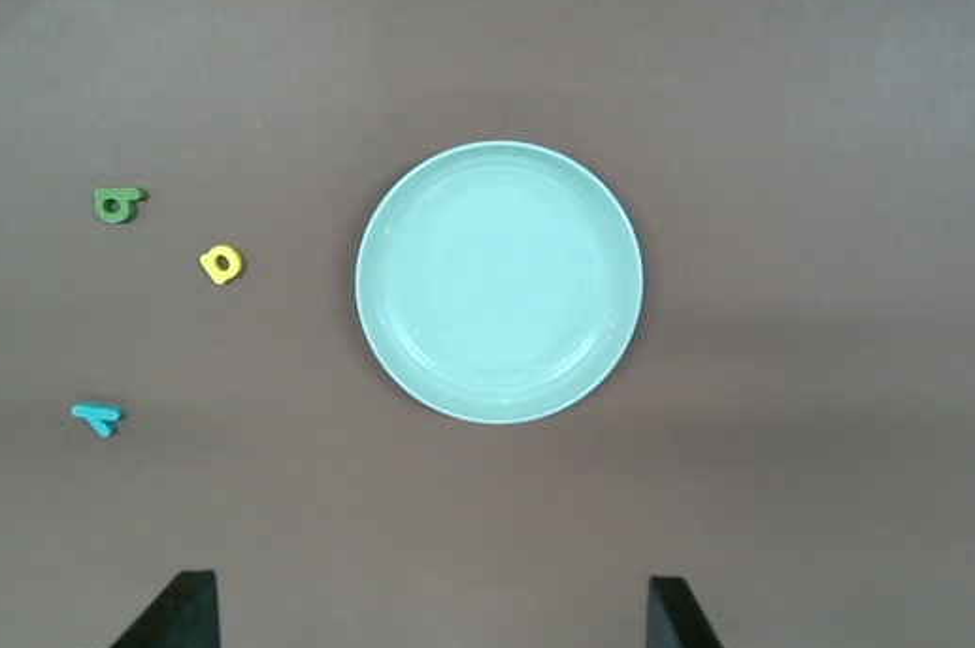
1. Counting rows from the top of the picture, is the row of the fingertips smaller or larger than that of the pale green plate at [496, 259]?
Larger
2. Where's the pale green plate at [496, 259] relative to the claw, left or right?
Right
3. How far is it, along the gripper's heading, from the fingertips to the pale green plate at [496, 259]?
36.8 cm
